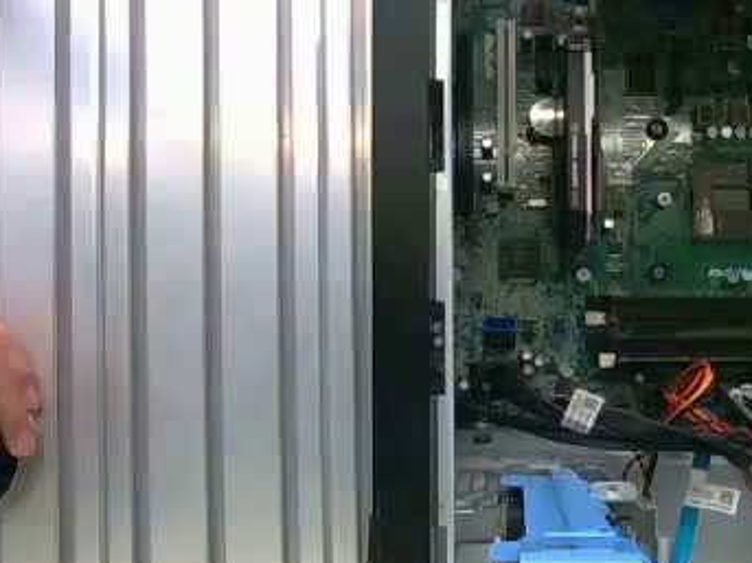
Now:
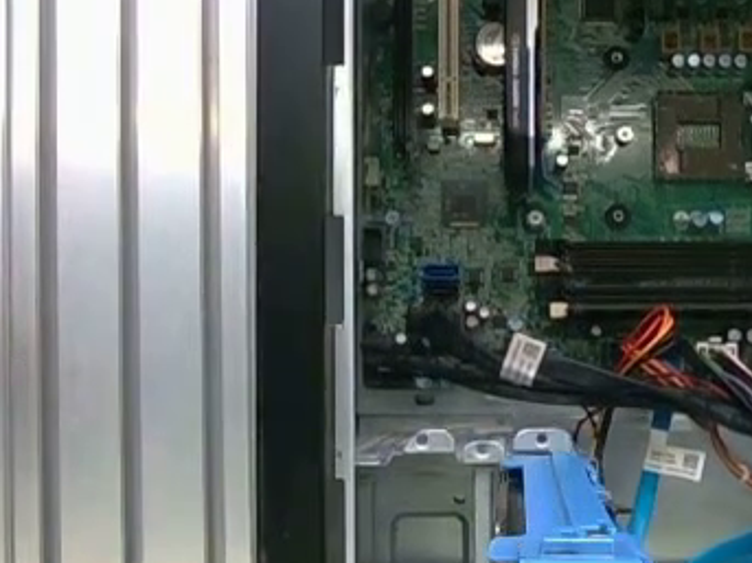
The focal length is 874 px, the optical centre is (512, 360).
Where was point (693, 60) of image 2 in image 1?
[726, 131]
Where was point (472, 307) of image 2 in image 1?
[528, 357]
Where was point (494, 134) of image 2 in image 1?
[546, 199]
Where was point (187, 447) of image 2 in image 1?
[266, 480]
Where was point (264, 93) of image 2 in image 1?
[378, 197]
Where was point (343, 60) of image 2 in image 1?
[443, 167]
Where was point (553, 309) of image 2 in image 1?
[602, 360]
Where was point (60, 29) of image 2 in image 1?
[150, 100]
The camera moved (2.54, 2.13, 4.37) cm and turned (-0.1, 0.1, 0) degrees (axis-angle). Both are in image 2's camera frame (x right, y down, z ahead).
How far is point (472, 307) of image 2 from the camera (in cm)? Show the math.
Match in image 1: (528, 357)
Lens distortion: small
Without the rotation = (528, 357) rotated by (0.1, -0.1, 0) degrees = (526, 355)
Parallax in x = 526 - 472 = 54 px
Pixels from centre = 526 - 512 = 14 px
Depth = (focal length * move right - pixels from centre * move ahead) / parallax = (874 * 2.54 - 14 * 4.37) / 54 = (2219.96 - 61.18) / 54 = 2158.78 / 54 = 40.0 cm
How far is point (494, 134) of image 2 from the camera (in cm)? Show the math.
Match in image 1: (546, 199)
Lens distortion: small
Without the rotation = (546, 199) rotated by (0.1, -0.1, 0) degrees = (544, 197)
Parallax in y = 197 - 134 = 63 px
Pixels from centre = 197 - 360 = -163 px
Depth = (focal length * move down - pixels from centre * move ahead) / parallax = (874 * 2.13 - (-163) * 4.37) / 63 = (1861.62 - (-712.31)) / 63 = 2573.93 / 63 = 40.9 cm
